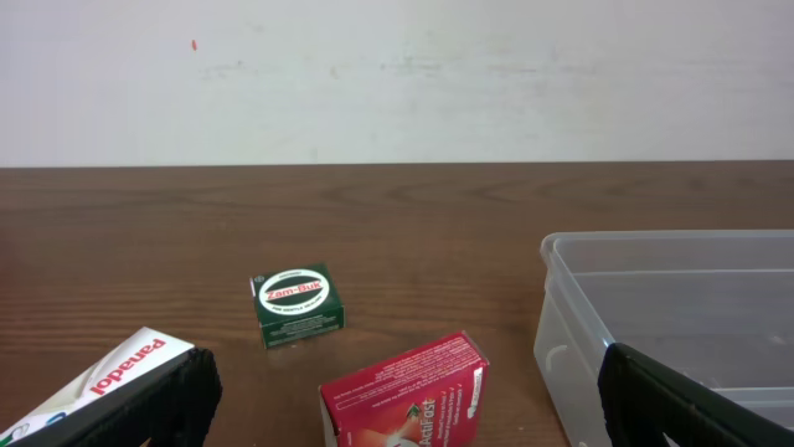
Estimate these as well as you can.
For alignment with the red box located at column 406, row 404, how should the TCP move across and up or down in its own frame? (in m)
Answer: right 0.003 meters and down 0.092 meters
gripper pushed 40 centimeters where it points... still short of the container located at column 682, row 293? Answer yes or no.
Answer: no
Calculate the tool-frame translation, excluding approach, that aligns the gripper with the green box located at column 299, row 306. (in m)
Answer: left 0.078 meters and down 0.123 meters
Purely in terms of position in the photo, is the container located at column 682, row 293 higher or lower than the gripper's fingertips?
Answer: higher
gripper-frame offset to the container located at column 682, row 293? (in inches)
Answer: right 8.4 inches, down 4.2 inches and forward 6.9 inches
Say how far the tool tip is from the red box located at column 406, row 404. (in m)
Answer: 0.114 meters
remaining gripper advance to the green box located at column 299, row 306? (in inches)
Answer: 7.2 inches
